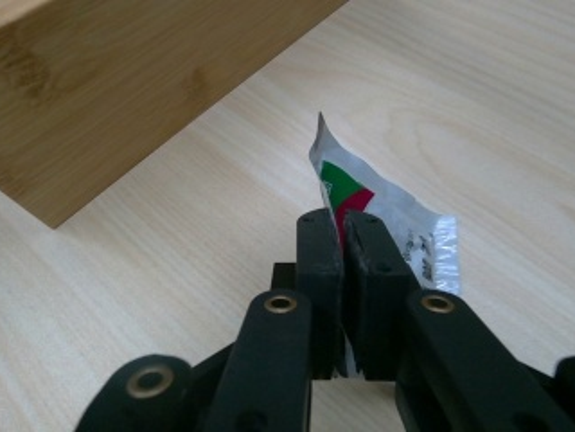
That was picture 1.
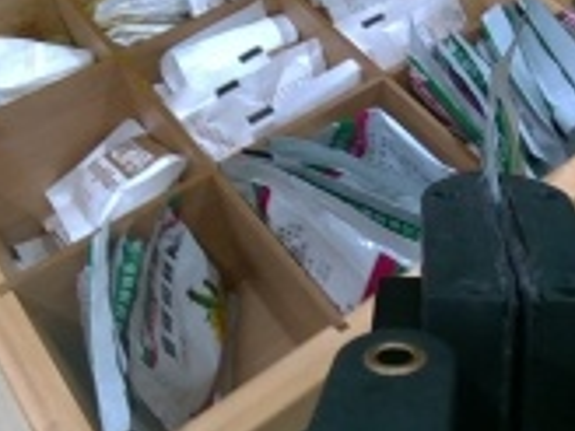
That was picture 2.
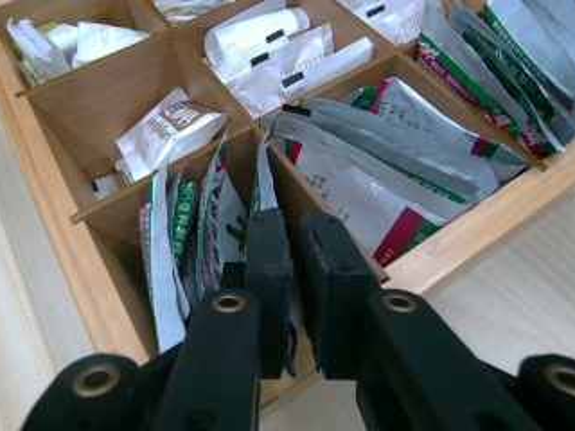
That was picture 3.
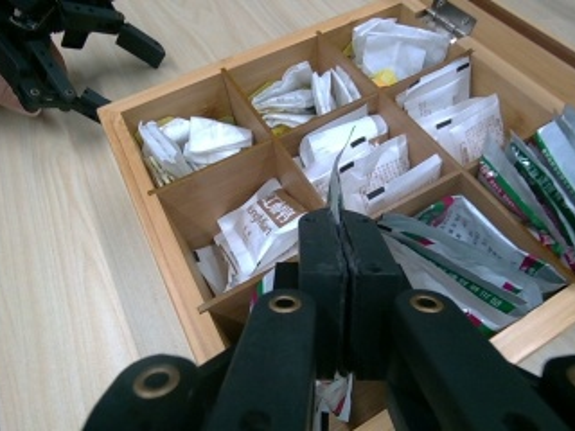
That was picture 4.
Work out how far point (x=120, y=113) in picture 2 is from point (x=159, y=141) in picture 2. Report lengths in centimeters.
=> My estimate is 2.5 cm.
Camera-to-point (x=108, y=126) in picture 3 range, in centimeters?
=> Point (x=108, y=126) in picture 3 sits about 18.7 cm away.
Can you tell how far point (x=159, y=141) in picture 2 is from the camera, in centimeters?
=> Its depth is about 29.6 cm.
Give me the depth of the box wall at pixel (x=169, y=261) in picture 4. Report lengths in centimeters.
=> The camera is 17.7 cm from the box wall at pixel (x=169, y=261) in picture 4.
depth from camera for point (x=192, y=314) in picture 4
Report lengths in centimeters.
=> Close to 16.2 cm.
